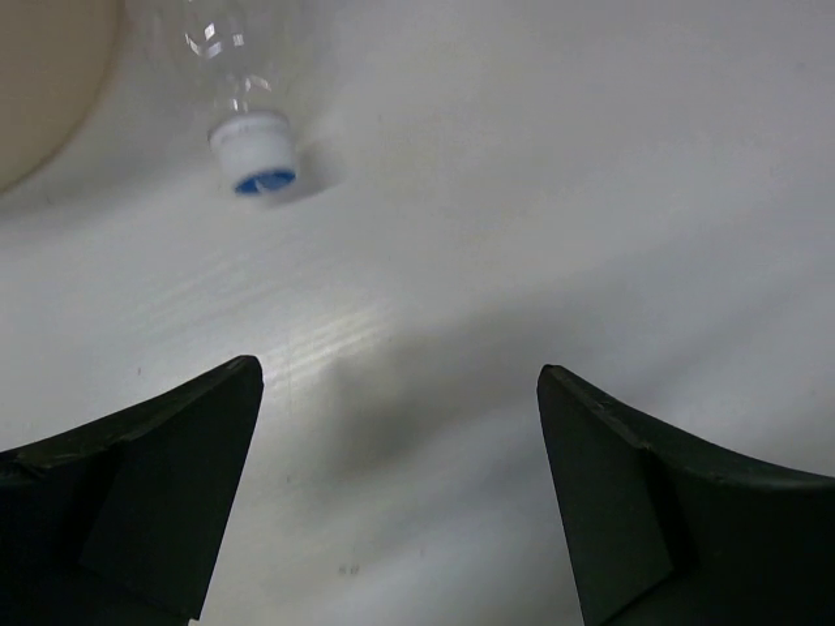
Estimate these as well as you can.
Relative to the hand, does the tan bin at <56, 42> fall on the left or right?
left
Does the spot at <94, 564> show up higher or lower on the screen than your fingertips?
lower
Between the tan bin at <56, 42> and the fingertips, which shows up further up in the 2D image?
the tan bin at <56, 42>
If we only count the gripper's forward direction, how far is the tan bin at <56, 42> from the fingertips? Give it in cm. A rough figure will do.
12
